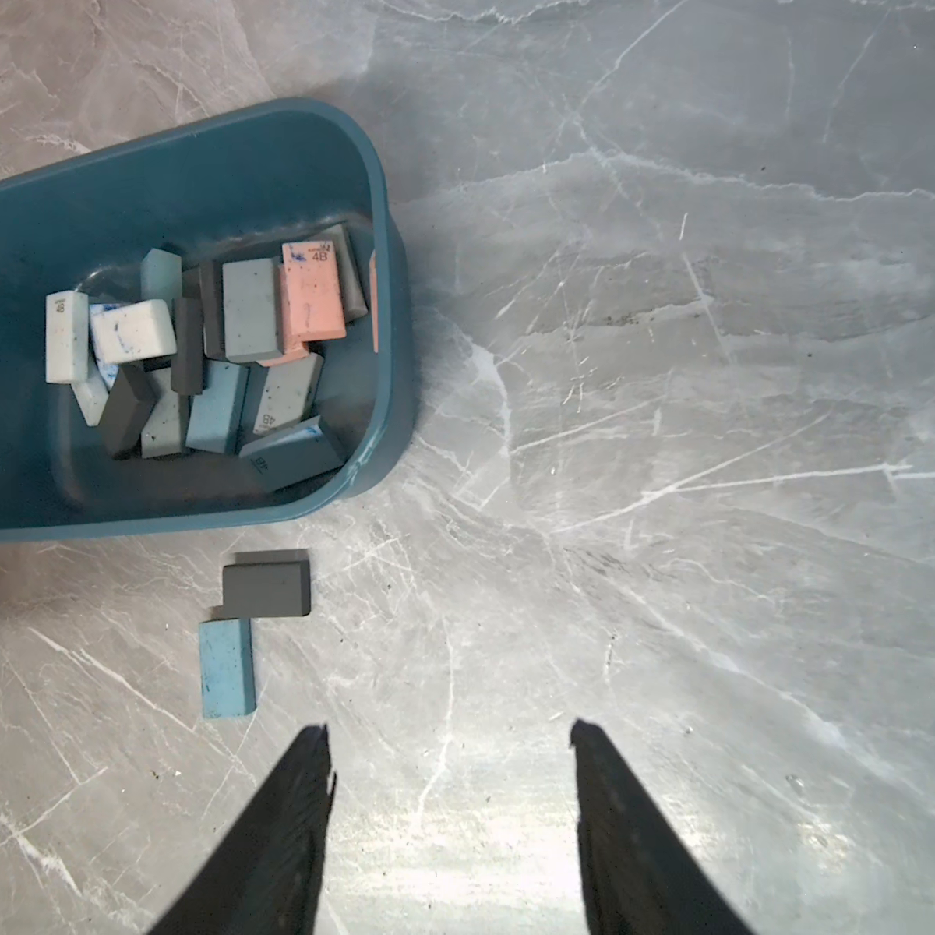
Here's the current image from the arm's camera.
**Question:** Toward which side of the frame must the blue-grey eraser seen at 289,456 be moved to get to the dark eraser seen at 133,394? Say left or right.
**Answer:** left

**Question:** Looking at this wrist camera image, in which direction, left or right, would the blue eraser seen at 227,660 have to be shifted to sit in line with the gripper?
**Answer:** right

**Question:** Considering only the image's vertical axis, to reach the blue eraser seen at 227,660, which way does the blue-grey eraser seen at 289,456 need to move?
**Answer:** down

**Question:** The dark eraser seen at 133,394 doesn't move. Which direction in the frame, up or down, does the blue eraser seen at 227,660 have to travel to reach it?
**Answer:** up

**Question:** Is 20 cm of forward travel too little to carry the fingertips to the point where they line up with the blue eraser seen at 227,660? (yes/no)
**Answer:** no

